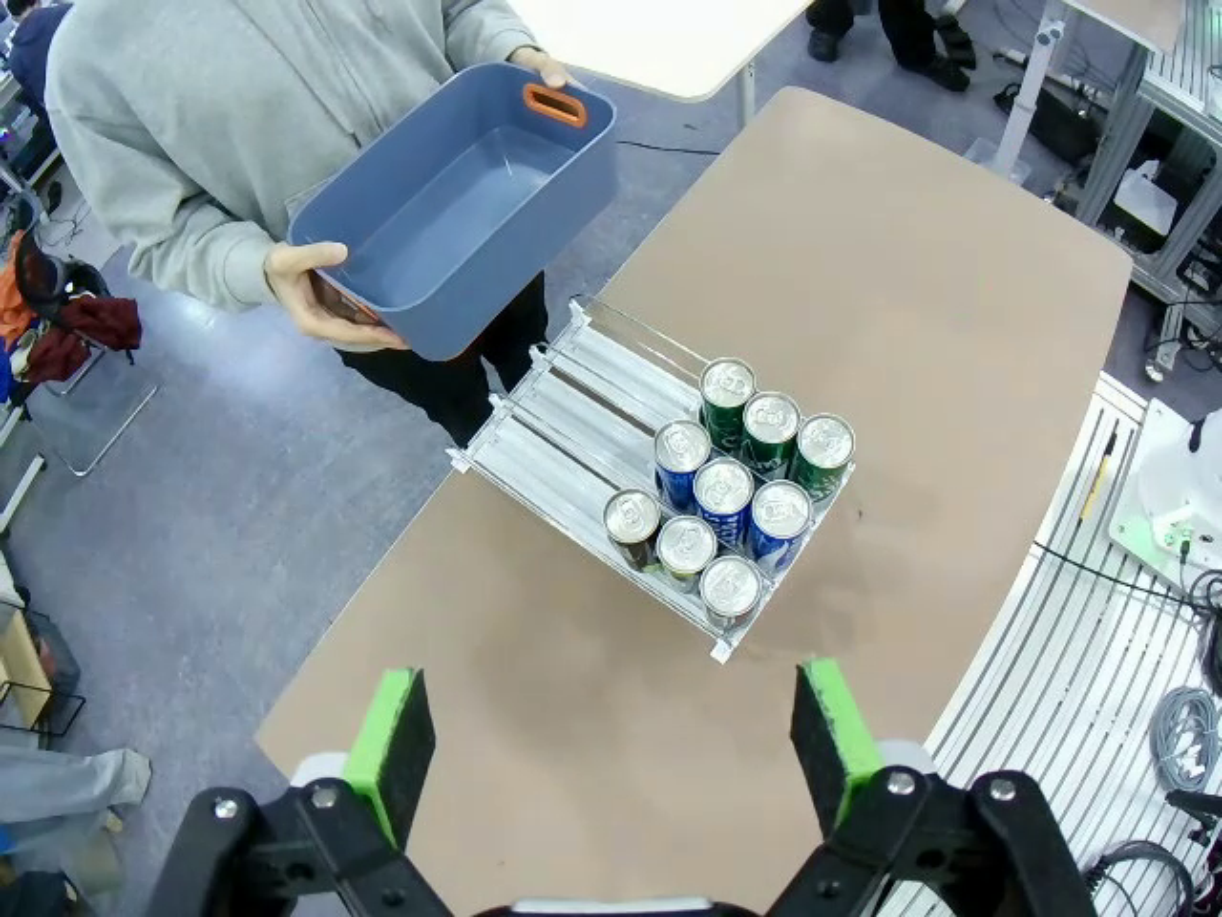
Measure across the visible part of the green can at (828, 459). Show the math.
Actual size: about 4.7 cm
Edges: (799, 445), (847, 469)
Apparent size = sqrt((847 - 799)^2 + (469 - 445)^2) = 54 px
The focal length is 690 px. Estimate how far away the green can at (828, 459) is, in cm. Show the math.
Depth = focal length * actual size / apparent size = 690 * 4.7 / 54 = 60.1 cm
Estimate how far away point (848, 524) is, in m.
0.695
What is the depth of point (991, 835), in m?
0.078
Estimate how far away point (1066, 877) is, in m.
0.065
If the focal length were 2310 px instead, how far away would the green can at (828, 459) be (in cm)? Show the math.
Depth = focal length * actual size / apparent size = 2310 * 4.7 / 54 = 201.1 cm
